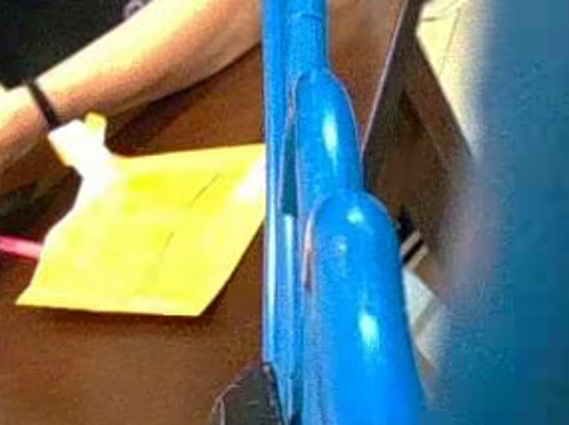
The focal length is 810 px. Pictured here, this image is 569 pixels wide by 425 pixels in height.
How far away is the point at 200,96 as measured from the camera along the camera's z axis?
0.53 metres

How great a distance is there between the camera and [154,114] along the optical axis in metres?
0.55

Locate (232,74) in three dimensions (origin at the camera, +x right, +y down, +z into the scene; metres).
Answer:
(-0.034, -0.090, 0.530)

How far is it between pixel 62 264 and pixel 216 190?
9.6cm

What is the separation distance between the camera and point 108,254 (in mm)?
416

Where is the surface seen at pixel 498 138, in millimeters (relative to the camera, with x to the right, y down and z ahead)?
(13, -4, 50)

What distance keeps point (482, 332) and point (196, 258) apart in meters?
0.33

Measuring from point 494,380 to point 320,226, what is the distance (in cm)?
1.6

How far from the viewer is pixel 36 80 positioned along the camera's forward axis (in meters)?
0.52

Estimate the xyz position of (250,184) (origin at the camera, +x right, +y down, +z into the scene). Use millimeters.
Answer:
(-17, -14, 401)

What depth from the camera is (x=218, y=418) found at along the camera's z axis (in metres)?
0.08

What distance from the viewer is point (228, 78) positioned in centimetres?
52.9

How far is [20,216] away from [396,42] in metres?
0.27

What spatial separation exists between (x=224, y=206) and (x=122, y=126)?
0.20m

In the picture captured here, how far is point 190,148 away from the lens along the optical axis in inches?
19.08

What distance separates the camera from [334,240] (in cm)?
5.5

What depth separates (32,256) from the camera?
0.49 meters
